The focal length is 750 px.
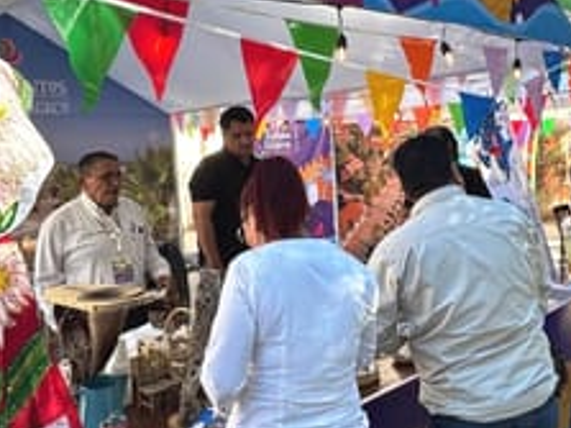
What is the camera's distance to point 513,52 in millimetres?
4262

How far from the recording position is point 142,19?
9.88ft

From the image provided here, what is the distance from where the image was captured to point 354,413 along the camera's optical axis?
1.81 m

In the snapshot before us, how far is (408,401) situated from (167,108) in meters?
5.40

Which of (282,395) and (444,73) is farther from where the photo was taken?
(444,73)

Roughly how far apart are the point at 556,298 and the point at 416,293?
2.17 metres

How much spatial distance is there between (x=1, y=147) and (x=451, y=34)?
3694 millimetres

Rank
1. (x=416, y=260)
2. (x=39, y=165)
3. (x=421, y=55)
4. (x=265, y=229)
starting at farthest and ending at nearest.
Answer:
(x=421, y=55) > (x=416, y=260) > (x=265, y=229) > (x=39, y=165)

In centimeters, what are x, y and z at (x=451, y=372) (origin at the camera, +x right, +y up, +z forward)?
(49, -47, 217)

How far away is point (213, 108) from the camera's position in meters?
7.53

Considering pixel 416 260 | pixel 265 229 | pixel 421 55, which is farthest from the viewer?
pixel 421 55

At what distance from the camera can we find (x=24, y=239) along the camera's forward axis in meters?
5.95

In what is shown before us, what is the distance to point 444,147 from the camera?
2.27 meters

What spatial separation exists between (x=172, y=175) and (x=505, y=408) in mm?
5817

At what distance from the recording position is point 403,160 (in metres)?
2.25

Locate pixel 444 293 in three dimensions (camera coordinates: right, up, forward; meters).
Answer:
(0.46, -0.23, 2.13)

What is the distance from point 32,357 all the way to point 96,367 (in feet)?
4.48

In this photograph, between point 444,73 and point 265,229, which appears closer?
point 265,229

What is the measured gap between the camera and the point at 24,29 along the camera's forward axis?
5957 millimetres

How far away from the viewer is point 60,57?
6347 millimetres

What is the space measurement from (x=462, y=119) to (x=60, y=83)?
3.51 meters

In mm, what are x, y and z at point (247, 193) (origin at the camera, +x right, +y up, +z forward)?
(-88, 46, 1790)

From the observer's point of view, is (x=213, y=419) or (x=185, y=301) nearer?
(x=213, y=419)
